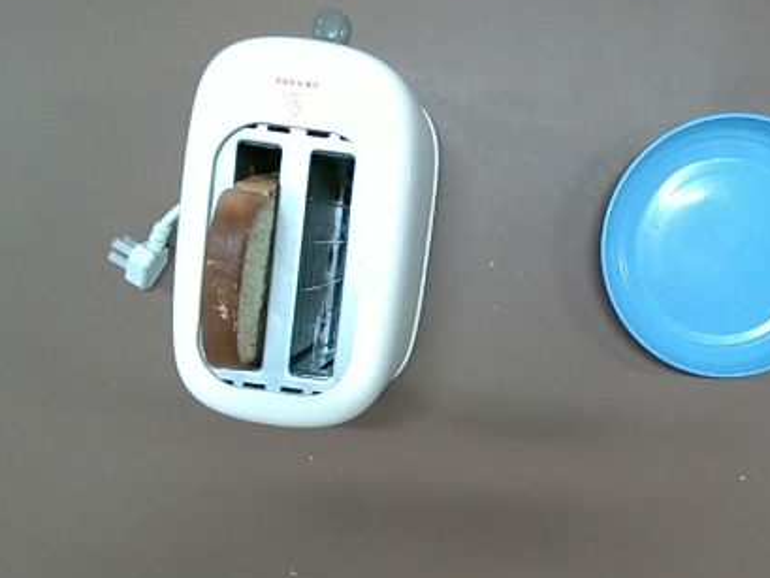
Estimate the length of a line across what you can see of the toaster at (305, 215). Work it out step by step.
Physical size ≈ 21.5 cm
Endpoints: (279, 423), (327, 42)
Apparent size = √((327 - 279)² + (423 - 42)²) = 384 px
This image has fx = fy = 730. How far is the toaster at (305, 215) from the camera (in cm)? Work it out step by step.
Distance = focal length · physical size / apparent size = 730 · 21.5 / 384 = 40.9 cm
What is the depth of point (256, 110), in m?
0.394
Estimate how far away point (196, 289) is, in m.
0.405
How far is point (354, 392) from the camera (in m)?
0.421
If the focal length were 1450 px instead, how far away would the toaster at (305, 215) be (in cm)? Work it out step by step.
Distance = focal length · physical size / apparent size = 1450 · 21.5 / 384 = 81.2 cm
